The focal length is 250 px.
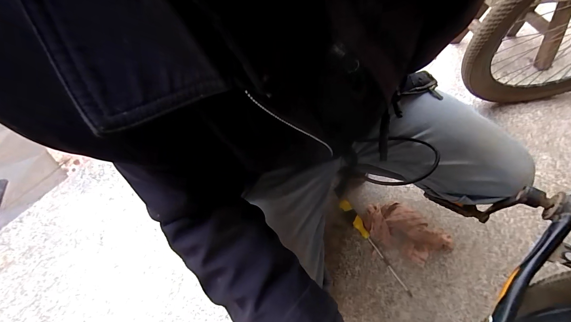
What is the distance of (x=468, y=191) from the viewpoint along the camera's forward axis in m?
0.425

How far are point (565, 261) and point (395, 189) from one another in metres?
0.371

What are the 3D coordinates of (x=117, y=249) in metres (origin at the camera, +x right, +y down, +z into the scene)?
(-0.461, 0.242, 0.678)

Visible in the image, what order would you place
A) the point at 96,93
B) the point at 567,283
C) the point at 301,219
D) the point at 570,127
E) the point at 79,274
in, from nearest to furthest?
the point at 96,93 < the point at 567,283 < the point at 301,219 < the point at 79,274 < the point at 570,127

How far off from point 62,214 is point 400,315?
0.968m

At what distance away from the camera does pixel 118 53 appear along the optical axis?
13.1cm

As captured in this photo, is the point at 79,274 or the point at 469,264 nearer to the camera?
the point at 469,264

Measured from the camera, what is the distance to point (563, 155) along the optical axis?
674 millimetres

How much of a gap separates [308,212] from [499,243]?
0.480m

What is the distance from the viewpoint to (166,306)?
0.584 meters

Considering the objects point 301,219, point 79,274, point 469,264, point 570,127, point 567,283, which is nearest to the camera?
point 567,283

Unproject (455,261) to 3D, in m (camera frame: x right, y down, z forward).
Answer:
(0.394, 0.232, 0.574)

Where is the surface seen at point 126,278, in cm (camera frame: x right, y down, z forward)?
(-40.6, 30.0, 63.2)

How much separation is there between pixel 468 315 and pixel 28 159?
1.634m

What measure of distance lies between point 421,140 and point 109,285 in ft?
2.588

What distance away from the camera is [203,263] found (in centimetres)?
27.0

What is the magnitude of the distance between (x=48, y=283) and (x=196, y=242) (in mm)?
678

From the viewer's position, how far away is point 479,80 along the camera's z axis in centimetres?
64.7

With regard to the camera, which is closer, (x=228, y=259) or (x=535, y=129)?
(x=228, y=259)

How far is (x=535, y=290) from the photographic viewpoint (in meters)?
0.302

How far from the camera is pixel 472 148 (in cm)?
42.0

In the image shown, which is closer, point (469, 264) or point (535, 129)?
point (469, 264)

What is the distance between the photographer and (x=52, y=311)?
0.603 meters
